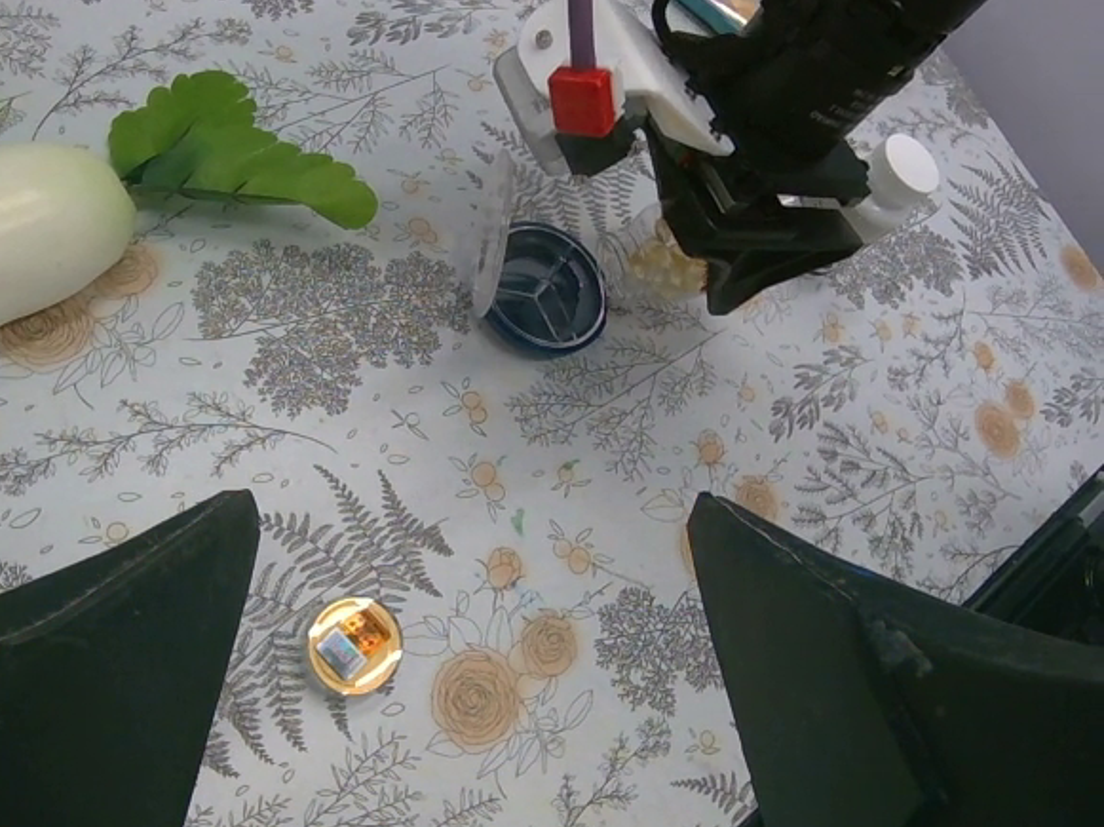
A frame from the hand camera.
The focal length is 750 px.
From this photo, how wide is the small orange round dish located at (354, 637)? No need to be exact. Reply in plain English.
That'd be about 4 cm.

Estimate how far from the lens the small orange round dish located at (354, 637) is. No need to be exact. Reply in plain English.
Maybe 29 cm.

